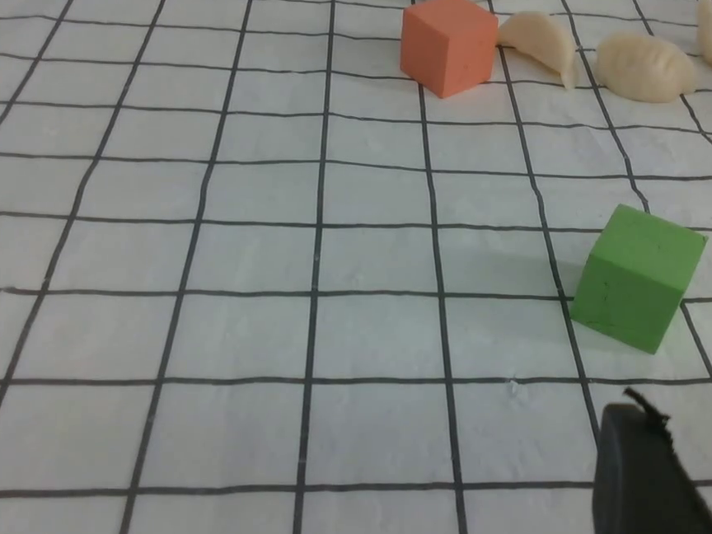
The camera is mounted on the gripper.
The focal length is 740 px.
Judging by the image, how wide do you think the cream-white dumpling at pixel (645, 70) is (cm)?
Answer:
3.4 centimetres
Let me know the length of the cream-white dumpling at pixel (645, 70). (in cm)
Answer:
5.4 centimetres
What gripper opening do I need for the green cube at pixel (645, 254) (cm)?
Answer:
3.4 centimetres
Which is the far one, the green cube at pixel (645, 254) or the cream-white dumpling at pixel (645, 70)?
Answer:
the cream-white dumpling
